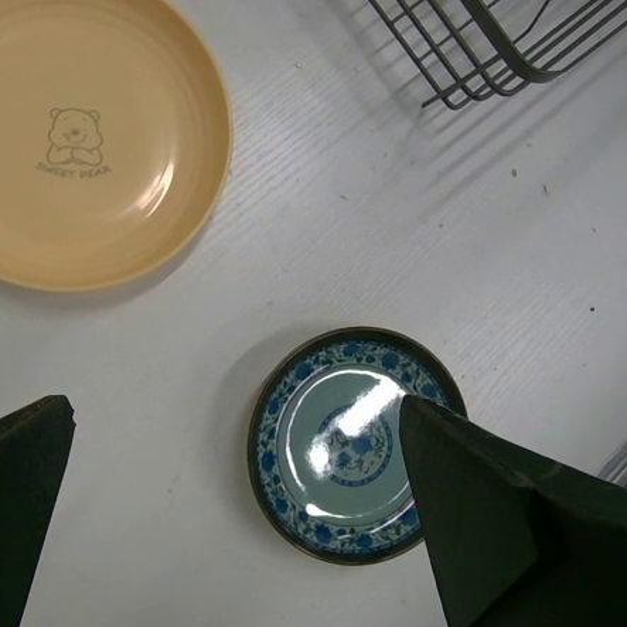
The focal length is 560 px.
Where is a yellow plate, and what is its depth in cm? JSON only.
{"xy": [58, 130], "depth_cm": 34.5}
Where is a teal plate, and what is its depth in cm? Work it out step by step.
Pixel: (329, 477)
Endpoints: (309, 553), (388, 332)
Apparent size = √((388 - 309)² + (553 - 332)²) = 235 px
Physical size ≈ 14.9 cm
Depth = focal length × physical size / apparent size = 560 × 14.9 / 235 = 35.5 cm
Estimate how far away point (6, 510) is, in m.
0.11
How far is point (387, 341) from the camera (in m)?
0.36
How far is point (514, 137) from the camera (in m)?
0.40
